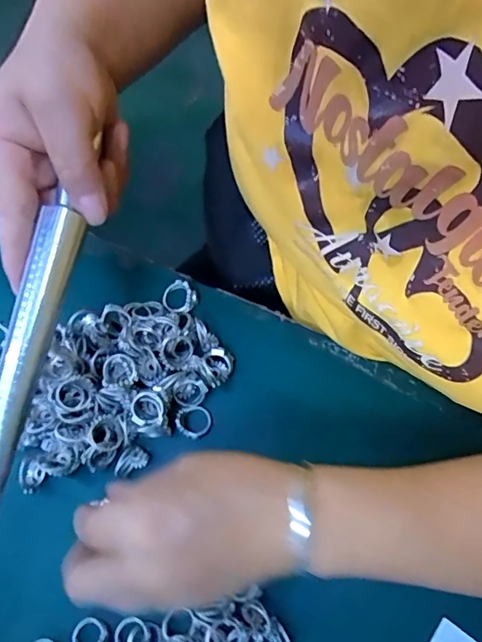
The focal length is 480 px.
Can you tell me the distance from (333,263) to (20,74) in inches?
6.89

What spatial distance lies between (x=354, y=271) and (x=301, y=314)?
112mm

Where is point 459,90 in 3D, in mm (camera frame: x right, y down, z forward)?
(71, -72, 157)

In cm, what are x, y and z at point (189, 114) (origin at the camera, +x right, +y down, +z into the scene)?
(-3.8, -16.8, 44.3)

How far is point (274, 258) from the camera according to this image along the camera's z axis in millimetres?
378

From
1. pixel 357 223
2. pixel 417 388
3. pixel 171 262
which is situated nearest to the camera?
pixel 357 223

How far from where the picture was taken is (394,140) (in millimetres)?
187

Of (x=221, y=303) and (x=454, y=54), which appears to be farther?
(x=221, y=303)

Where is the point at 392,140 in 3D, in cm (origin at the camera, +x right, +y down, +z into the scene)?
(5.9, -6.7, 18.8)

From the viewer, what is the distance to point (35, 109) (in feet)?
0.871

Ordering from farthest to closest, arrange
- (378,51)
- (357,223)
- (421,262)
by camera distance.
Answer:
(357,223), (421,262), (378,51)

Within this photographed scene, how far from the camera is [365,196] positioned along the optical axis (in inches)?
8.27

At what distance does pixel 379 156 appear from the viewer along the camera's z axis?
19.4cm

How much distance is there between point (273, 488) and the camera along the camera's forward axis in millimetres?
221

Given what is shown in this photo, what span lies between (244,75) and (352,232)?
0.084 m

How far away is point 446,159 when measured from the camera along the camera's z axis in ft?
0.564

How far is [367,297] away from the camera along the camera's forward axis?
235mm

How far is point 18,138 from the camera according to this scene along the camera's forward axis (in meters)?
0.271

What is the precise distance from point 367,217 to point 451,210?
0.134 ft

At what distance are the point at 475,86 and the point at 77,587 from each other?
0.812 feet

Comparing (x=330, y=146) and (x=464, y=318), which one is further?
(x=330, y=146)

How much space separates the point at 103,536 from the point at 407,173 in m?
0.208

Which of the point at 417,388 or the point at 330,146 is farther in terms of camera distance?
the point at 417,388
